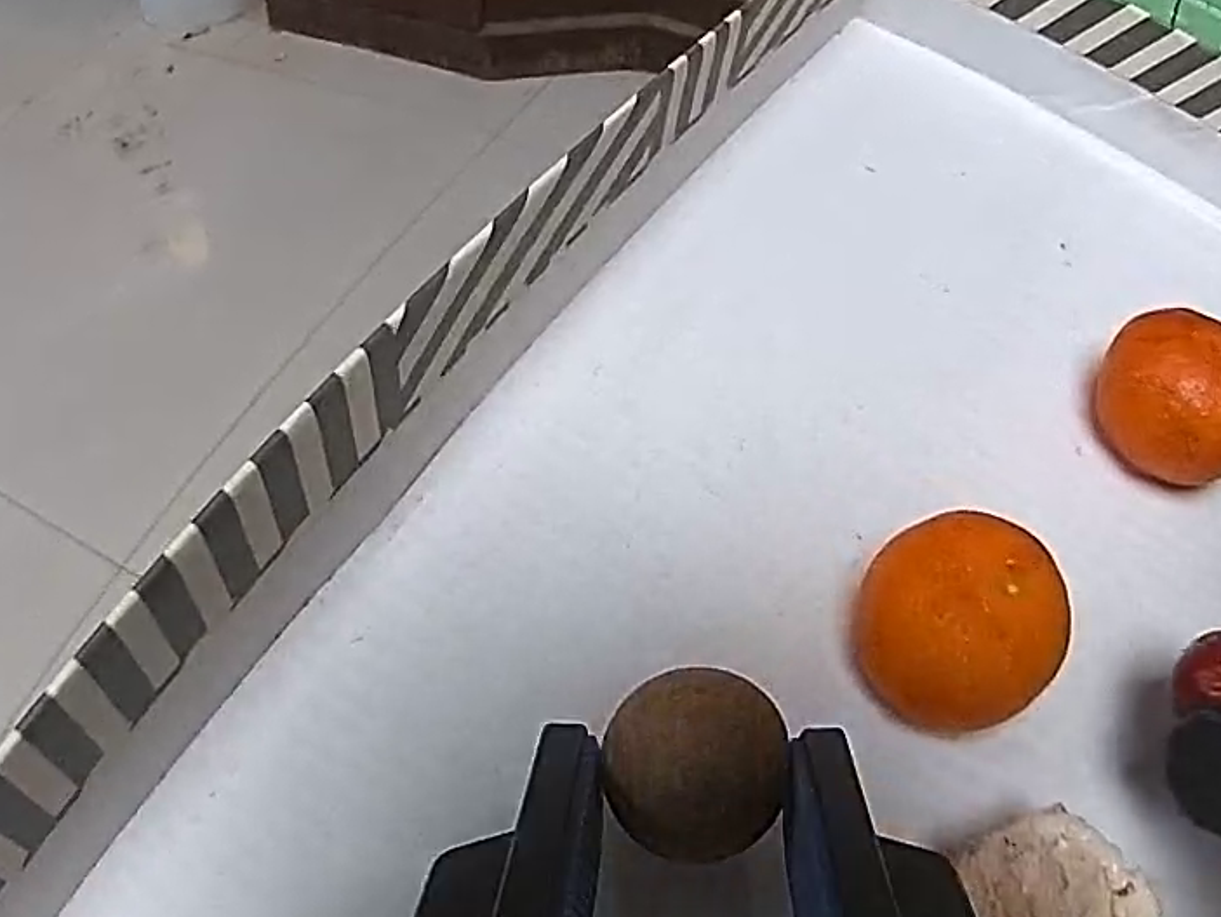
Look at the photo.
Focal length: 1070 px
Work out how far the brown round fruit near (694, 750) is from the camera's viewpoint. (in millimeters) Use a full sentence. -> The camera is separated from the brown round fruit near (694, 750) by 112 millimeters.
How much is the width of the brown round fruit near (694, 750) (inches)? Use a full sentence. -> The width across the brown round fruit near (694, 750) works out to 0.8 inches.
